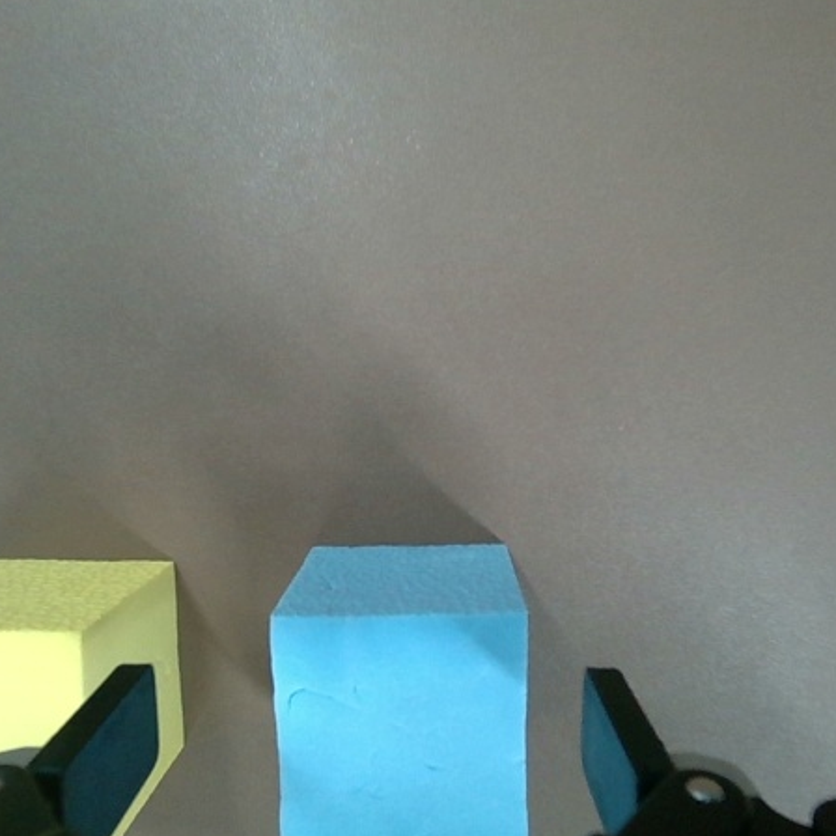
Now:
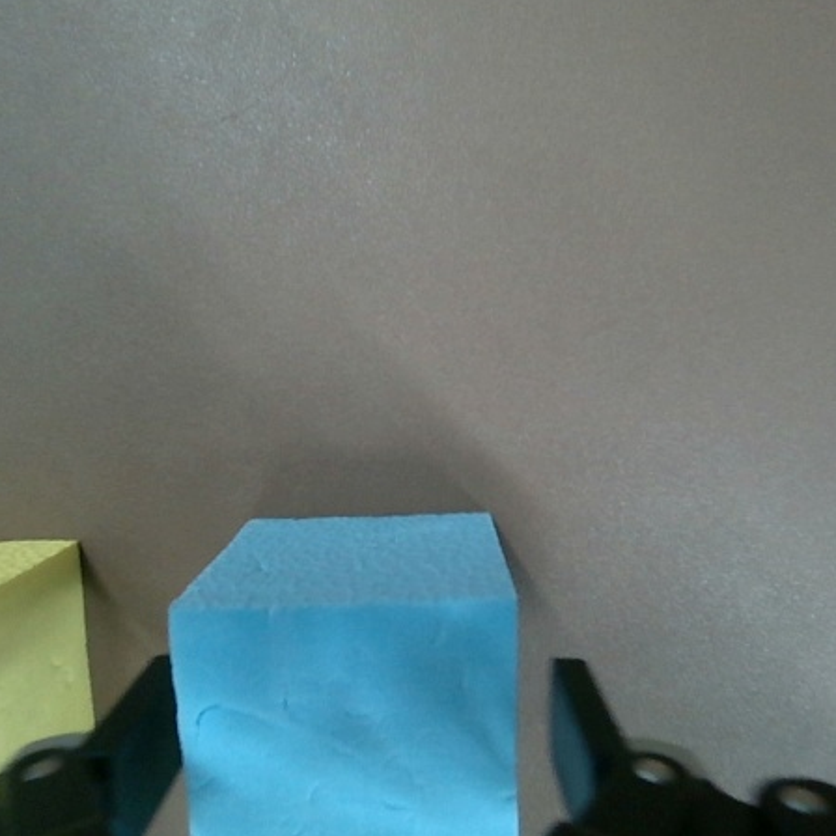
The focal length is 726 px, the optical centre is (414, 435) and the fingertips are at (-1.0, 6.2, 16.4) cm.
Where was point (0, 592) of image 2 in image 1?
[128, 602]
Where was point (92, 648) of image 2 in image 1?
[182, 648]
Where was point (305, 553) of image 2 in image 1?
[363, 575]
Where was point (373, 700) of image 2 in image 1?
[420, 687]
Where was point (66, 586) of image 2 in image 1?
[165, 598]
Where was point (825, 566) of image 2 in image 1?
[778, 591]
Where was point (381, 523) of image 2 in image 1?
[419, 551]
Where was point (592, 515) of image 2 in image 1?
[588, 547]
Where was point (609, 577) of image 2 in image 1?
[601, 597]
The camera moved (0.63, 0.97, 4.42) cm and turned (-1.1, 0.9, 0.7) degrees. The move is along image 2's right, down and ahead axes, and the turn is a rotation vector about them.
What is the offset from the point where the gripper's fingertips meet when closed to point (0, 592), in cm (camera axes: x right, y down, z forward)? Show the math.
Match in image 1: (128, 602)
Lens distortion: small
Corrected for the turn = (128, 602) rotated by (1.1, -0.9, -0.7) degrees = (118, 592)
Parallax in x = 118 - 0 = 118 px
Pixels from centre = 118 - 414 = -296 px
Depth = (focal length * move right - pixels from centre * move ahead) / parallax = (726 * 0.63 - (-296) * 4.42) / 118 = (457.38 - (-1308.32)) / 118 = 1765.7 / 118 = 15.0 cm
Right of the camera = (x - centre x) * depth / focal length = (0 - 414) * 15.0 / 726 = -8.6 cm
Down from the camera = (y - centre y) * depth / focal length = (592 - 435) * 15.0 / 726 = 3.2 cm
Offset = (right, down, depth) - fingertips = (-8.6, 3.2, 15.0) - (-1.0, 6.2, 16.4) = (-7.6, -3.0, -1.4) cm
If I closed now, would that point be between the fingertips? no
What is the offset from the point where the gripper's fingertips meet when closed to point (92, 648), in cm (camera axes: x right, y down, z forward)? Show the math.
Match in image 1: (182, 648)
Lens distortion: small
Corrected for the turn = (182, 648) rotated by (1.1, -0.9, -0.7) degrees = (173, 637)
Parallax in x = 173 - 92 = 81 px
Pixels from centre = 173 - 414 = -241 px
Depth = (focal length * move right - pixels from centre * move ahead) / parallax = (726 * 0.63 - (-241) * 4.42) / 81 = (457.38 - (-1065.22)) / 81 = 1522.6 / 81 = 18.8 cm
Right of the camera = (x - centre x) * depth / focal length = (92 - 414) * 18.8 / 726 = -8.3 cm
Down from the camera = (y - centre y) * depth / focal length = (648 - 435) * 18.8 / 726 = 5.5 cm
Offset = (right, down, depth) - fingertips = (-8.3, 5.5, 18.8) - (-1.0, 6.2, 16.4) = (-7.3, -0.7, 2.4) cm
If I closed now, would that point be between the fingertips? no
